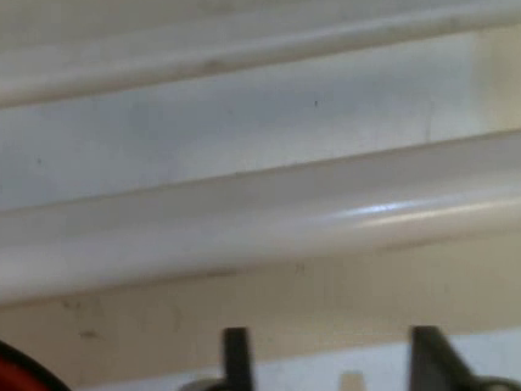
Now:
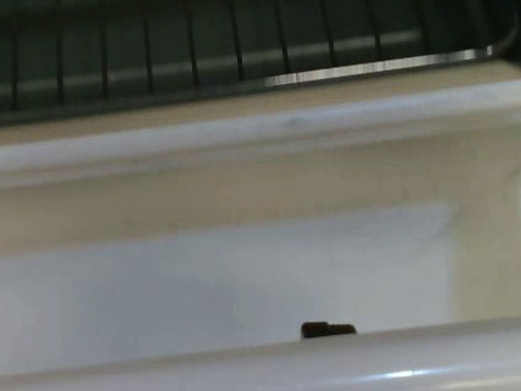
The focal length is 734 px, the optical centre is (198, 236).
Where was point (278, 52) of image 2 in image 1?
out of view
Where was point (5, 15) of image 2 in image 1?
out of view
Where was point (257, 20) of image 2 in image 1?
out of view
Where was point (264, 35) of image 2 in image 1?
out of view
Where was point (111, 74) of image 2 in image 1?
out of view
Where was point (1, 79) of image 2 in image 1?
out of view
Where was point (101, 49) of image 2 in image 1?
out of view
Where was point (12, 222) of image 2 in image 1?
out of view
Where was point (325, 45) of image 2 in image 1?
out of view
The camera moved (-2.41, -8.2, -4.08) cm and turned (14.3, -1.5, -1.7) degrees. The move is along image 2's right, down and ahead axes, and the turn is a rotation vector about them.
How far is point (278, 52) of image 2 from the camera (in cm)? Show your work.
In image 1: out of view, so can't triangulate
Depth by eye ≈ 43.4 cm
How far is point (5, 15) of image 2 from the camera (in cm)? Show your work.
In image 1: out of view, so can't triangulate
Depth by eye ≈ 47.0 cm
